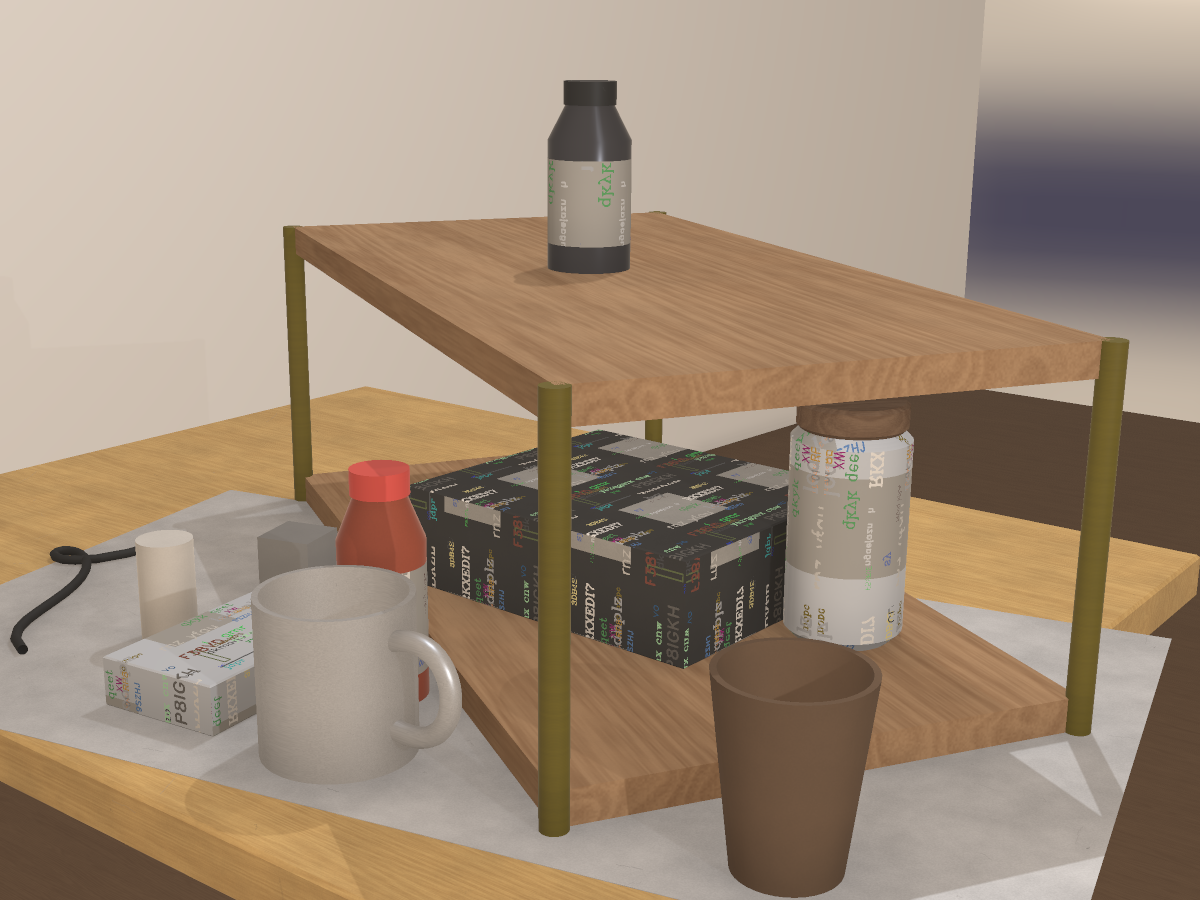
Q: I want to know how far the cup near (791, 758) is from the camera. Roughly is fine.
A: 0.60 m.
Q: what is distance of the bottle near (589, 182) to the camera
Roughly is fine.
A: 0.88 m.
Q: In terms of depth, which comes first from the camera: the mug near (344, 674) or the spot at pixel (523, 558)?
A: The mug near (344, 674).
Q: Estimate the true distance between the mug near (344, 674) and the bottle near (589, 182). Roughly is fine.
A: 0.32 m.
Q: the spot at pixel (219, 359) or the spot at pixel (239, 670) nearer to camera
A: The spot at pixel (239, 670).
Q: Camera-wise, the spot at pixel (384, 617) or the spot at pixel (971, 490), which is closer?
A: The spot at pixel (384, 617).
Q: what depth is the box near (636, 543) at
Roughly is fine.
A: 0.81 m.
